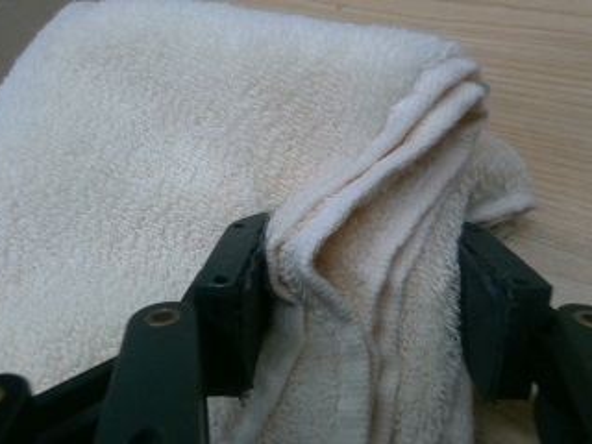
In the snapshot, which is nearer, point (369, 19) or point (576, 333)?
point (576, 333)

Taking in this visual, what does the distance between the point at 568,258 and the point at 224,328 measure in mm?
86

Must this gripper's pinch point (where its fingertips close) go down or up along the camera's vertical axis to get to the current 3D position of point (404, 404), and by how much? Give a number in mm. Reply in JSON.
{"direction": "down", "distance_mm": 26}

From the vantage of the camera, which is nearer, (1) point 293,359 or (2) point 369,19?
(1) point 293,359

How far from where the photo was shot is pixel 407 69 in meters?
0.083

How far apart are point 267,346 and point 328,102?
0.053 metres

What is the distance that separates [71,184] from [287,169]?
0.161ft

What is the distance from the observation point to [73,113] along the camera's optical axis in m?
0.099

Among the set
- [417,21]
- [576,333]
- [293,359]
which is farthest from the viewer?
[417,21]

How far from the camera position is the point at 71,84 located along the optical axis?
0.335 ft

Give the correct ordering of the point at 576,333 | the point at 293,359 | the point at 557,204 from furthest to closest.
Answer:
the point at 557,204 → the point at 293,359 → the point at 576,333

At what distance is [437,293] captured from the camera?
0.079 meters

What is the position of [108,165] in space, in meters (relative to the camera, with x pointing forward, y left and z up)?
(0.093, 0.042, 0.013)

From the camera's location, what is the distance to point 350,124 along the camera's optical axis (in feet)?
0.279

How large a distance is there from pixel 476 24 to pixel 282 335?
0.128m

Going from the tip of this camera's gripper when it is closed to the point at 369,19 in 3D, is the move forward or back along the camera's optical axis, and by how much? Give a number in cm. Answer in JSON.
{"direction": "forward", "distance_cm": 4.8}

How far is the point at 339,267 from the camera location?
0.080 metres

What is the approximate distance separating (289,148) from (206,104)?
2.2 centimetres

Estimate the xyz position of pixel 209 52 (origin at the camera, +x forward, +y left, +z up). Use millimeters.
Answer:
(94, 20, 39)

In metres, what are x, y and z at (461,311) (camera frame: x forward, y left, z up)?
(0.079, -0.034, -0.018)

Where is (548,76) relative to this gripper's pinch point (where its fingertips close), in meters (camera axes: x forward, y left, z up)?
(0.008, -0.063, 0.054)

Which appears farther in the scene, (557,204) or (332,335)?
(557,204)

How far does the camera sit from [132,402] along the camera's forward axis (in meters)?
0.050

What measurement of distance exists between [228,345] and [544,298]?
54mm

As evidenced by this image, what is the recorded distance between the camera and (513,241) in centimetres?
9.7

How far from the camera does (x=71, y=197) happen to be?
92mm

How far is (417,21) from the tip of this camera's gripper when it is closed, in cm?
9.8
